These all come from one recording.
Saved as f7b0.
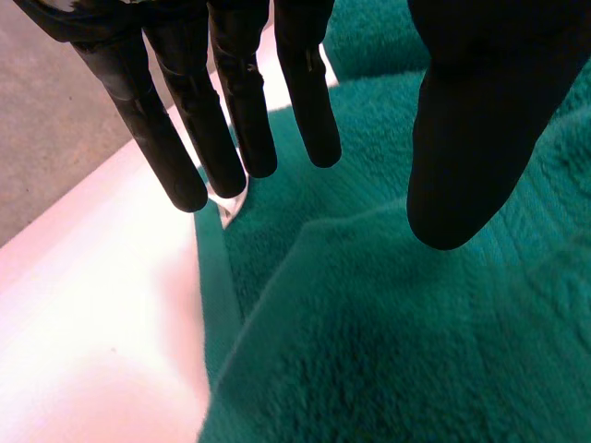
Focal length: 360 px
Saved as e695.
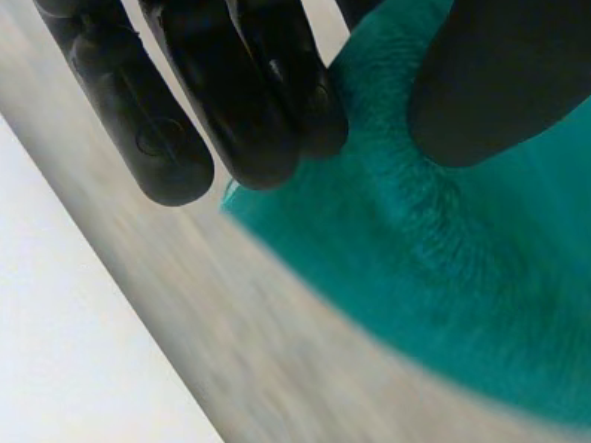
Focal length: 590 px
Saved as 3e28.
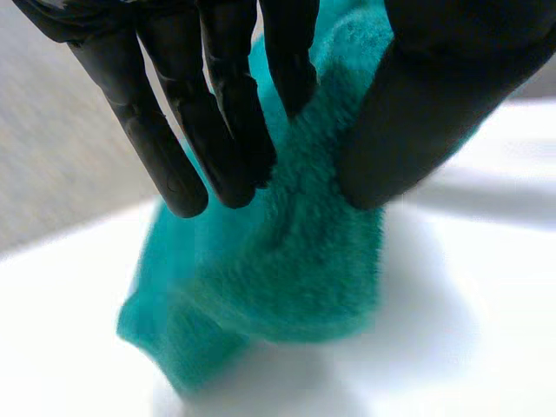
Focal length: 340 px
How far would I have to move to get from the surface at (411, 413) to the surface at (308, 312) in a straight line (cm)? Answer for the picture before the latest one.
approx. 14.0 cm
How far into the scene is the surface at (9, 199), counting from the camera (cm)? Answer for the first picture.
approx. 45.4 cm
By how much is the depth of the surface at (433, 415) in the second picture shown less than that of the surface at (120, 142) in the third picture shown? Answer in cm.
10.5 cm
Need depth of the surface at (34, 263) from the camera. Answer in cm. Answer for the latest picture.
approx. 54.2 cm
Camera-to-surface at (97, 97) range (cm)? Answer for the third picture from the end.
approx. 50.1 cm
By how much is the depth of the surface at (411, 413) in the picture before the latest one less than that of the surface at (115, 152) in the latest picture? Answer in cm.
9.8 cm
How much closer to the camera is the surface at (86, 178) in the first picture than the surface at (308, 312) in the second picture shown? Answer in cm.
11.4 cm
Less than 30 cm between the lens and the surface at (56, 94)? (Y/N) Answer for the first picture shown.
N
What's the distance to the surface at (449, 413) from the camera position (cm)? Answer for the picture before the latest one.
approx. 55.5 cm
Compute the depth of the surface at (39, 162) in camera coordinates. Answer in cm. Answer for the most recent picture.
approx. 61.2 cm
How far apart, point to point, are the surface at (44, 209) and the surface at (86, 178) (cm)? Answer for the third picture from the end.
approx. 6.7 cm
